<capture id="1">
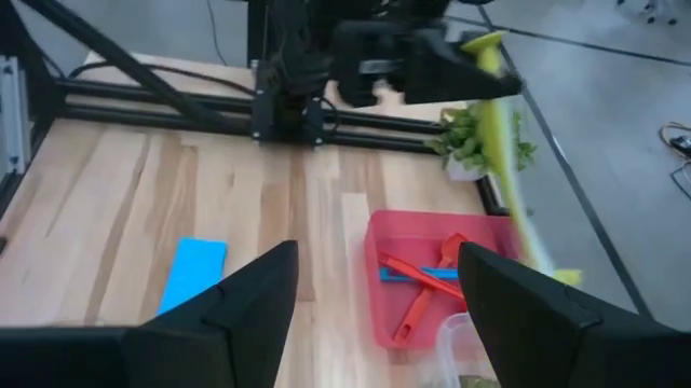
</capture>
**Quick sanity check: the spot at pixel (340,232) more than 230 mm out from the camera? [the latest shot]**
yes

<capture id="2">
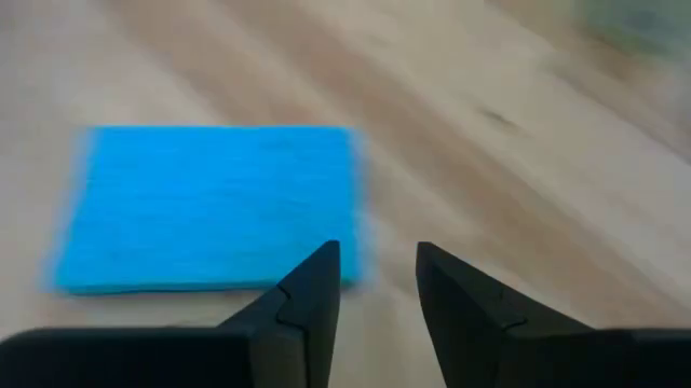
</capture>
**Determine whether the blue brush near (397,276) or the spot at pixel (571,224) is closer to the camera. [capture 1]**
blue brush near (397,276)

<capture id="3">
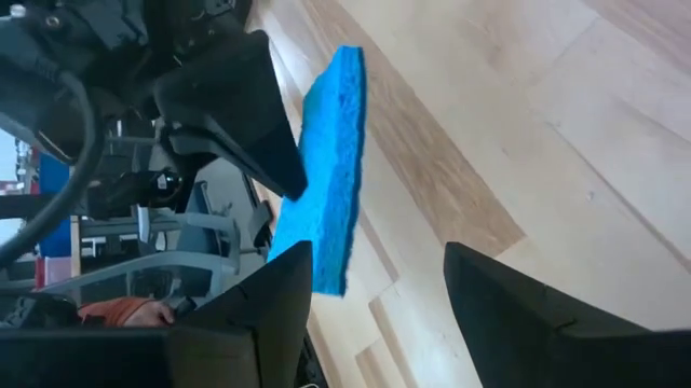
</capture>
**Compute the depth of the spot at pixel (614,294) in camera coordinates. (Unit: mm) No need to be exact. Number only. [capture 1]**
1704

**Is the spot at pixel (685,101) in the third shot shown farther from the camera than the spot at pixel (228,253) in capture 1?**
no

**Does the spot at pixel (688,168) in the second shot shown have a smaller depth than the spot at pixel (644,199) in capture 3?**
no

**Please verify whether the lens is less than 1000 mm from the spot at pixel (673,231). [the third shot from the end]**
no

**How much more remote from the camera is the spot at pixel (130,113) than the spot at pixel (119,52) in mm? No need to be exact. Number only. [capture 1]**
99

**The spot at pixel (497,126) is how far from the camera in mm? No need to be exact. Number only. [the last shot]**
186

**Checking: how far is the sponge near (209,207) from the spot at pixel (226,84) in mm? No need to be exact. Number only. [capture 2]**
65

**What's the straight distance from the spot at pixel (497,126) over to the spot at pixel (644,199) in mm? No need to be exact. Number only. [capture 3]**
73

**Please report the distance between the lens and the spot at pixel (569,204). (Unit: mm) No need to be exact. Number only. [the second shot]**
178

